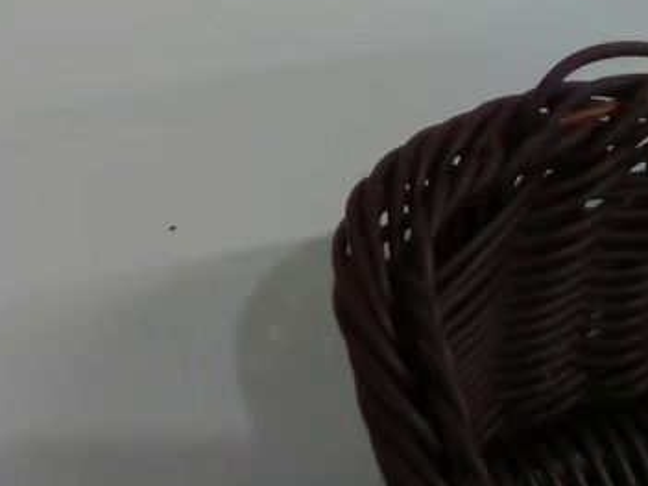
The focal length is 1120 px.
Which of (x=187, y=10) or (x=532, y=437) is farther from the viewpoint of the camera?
(x=187, y=10)

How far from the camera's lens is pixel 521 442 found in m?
0.311

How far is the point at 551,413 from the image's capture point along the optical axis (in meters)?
0.314

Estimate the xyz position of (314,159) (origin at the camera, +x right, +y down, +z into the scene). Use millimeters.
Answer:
(-3, -27, 366)

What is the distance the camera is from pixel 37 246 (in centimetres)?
33.8

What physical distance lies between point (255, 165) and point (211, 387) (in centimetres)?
8.0

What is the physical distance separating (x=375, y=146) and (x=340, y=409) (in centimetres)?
9.4

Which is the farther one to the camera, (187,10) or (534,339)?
(187,10)

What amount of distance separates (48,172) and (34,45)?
0.174 ft

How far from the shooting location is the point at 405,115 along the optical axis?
0.379 meters

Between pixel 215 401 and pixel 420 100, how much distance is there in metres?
0.130

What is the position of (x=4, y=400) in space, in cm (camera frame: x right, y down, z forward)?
(-9.0, 4.4, 31.0)

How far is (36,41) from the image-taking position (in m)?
0.380

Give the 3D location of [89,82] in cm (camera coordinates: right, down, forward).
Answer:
(-7.8, -5.4, 37.3)

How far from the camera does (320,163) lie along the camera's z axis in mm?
365

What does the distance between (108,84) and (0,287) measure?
0.084 metres

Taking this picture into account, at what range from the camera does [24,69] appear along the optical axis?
37.3 cm

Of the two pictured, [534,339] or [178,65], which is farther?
[178,65]

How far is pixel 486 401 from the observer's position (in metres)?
0.299

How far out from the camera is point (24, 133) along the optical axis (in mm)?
360
